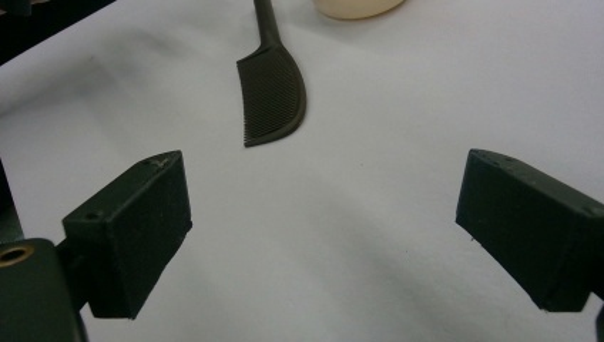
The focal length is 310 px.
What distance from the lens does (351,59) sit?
0.256 metres

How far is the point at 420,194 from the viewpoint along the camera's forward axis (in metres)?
0.167

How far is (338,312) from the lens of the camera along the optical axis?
142 millimetres

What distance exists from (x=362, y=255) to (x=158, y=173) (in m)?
0.108

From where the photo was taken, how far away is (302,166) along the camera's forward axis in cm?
20.0

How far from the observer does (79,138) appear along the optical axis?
0.286 meters

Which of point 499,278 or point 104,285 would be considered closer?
point 104,285

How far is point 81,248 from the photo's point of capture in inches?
2.58

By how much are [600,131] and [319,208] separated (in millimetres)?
154

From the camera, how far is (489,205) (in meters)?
0.076

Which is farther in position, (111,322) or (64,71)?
(64,71)

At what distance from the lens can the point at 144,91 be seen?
30.7 cm

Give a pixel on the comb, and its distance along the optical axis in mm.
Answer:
(272, 86), 249 mm

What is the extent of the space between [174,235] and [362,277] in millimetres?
95

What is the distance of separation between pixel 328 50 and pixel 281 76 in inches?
2.06

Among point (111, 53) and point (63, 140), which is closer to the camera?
point (63, 140)

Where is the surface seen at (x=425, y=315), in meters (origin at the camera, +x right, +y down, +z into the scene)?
(0.053, 0.062, 0.132)

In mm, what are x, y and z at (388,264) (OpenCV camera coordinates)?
(42, 45, 150)
